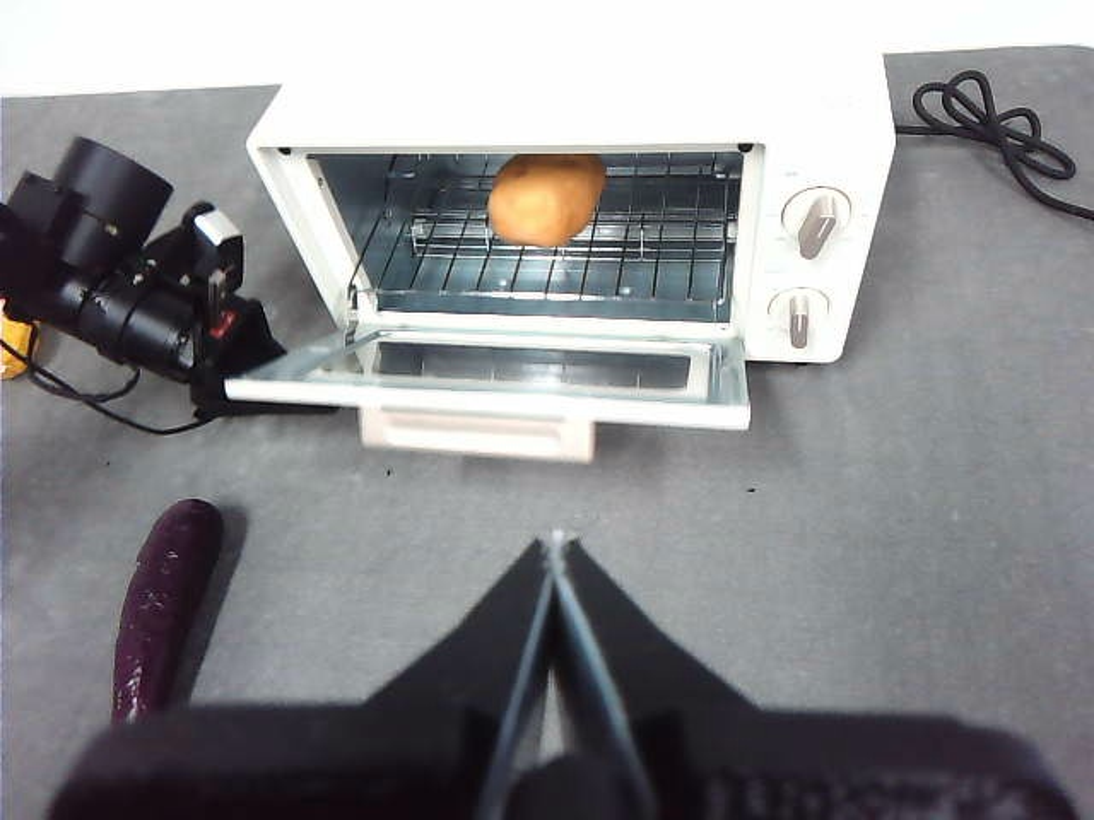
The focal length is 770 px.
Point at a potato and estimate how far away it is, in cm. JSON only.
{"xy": [544, 200], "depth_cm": 46.6}
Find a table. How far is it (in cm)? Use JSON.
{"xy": [889, 515], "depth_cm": 48.9}
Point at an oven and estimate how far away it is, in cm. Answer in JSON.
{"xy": [821, 103], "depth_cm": 41.4}
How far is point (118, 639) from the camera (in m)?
0.447
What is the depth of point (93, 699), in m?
0.463
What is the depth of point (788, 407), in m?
0.545
